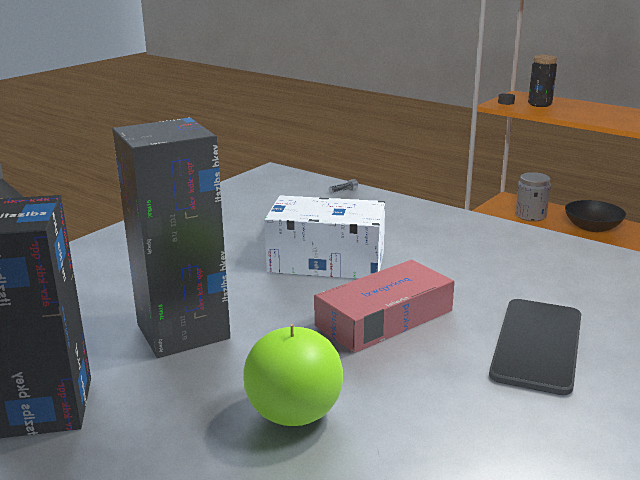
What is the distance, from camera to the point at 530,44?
4063 millimetres

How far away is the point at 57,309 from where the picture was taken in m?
0.543

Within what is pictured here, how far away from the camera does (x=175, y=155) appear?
616 millimetres

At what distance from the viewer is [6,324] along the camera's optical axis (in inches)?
21.28

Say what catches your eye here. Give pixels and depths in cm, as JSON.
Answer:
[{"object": "box", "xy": [325, 236], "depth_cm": 80.7}]

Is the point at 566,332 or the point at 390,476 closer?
the point at 390,476

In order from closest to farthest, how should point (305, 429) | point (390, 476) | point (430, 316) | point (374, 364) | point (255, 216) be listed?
1. point (390, 476)
2. point (305, 429)
3. point (374, 364)
4. point (430, 316)
5. point (255, 216)

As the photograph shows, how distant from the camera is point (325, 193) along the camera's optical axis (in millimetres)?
1069

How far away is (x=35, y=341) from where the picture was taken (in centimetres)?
55.0

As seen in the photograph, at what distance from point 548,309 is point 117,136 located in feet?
1.474

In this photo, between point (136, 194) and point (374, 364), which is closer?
point (136, 194)

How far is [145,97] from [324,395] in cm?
444.5

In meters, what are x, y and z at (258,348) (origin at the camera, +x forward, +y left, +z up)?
(0.575, 0.048, -0.085)

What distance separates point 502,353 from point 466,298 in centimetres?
11.9

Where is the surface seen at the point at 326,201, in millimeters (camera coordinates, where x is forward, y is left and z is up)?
(858, -8, 45)

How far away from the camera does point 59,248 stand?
55.8 centimetres

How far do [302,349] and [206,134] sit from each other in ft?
0.672

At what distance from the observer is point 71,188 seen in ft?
10.520
